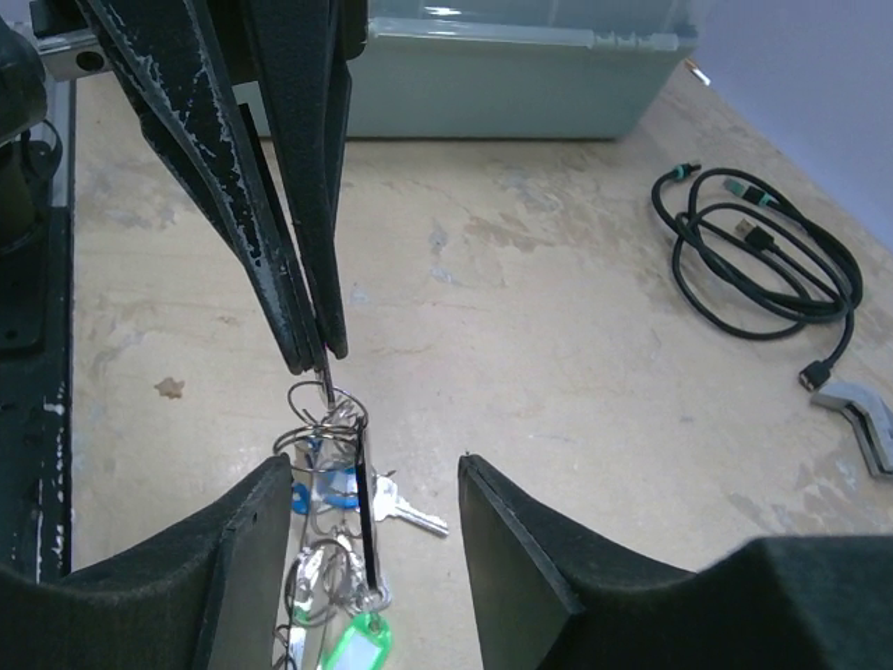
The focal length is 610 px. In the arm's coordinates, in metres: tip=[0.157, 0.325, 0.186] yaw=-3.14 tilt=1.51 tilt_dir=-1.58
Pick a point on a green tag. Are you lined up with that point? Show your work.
Green tag: at (366, 641)
Going straight down, the gripper lands at: (321, 632)
Error right in the image ≈ 0.021 m
Error up in the image ≈ -0.003 m
Image right, in the arm's axes = (cos(yaw), sin(yaw)) = (cos(-3.14), sin(-3.14)) = (-1.000, -0.002)
Image up, in the arm's axes = (-sin(yaw), cos(yaw)) = (0.002, -1.000)
Move = error right × image right + error up × image up = 0.021 × (-1.000, -0.002) + (-0.003) × (0.002, -1.000) = (-0.021, 0.003) m
Target = tip + move = (0.157, 0.325) + (-0.021, 0.003) = (0.136, 0.328) m
Length of the move = √((-0.021)² + 0.003²) = 0.021 m
Lined up (within 0.02 m)? 0.021 ≥ 0.02, so no
